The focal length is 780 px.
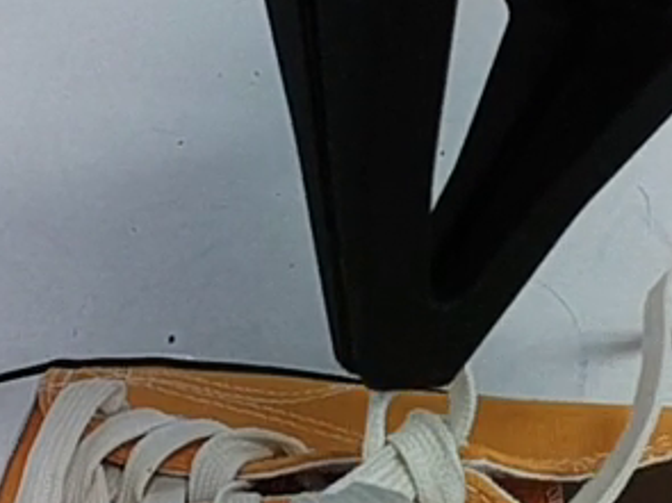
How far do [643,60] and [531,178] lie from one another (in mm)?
23

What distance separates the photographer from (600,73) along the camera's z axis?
101mm

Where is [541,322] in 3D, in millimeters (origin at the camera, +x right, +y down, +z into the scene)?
(58, 20, 214)

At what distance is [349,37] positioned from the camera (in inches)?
3.22

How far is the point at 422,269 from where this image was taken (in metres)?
0.099

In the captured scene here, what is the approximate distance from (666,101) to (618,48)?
0.010 meters

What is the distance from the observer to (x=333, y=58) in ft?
0.278

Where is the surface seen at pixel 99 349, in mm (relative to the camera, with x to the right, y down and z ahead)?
(-73, 30, 231)

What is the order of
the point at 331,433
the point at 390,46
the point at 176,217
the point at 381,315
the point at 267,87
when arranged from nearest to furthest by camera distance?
the point at 390,46, the point at 381,315, the point at 331,433, the point at 176,217, the point at 267,87

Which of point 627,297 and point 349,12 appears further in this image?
point 627,297

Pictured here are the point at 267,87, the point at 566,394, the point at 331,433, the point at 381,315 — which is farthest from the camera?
the point at 267,87

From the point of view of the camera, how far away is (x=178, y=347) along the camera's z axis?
22.8 centimetres

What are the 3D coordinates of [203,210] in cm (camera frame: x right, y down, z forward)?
(-4.4, -1.4, 25.7)

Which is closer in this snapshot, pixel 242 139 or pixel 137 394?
pixel 137 394

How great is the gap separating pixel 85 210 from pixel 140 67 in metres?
0.074

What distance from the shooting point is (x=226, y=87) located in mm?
292

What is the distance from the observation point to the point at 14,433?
169mm

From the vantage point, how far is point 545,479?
125 millimetres

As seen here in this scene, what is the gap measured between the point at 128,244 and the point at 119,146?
47 mm

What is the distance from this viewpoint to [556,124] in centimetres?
10.5

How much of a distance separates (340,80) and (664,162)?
19.0 cm
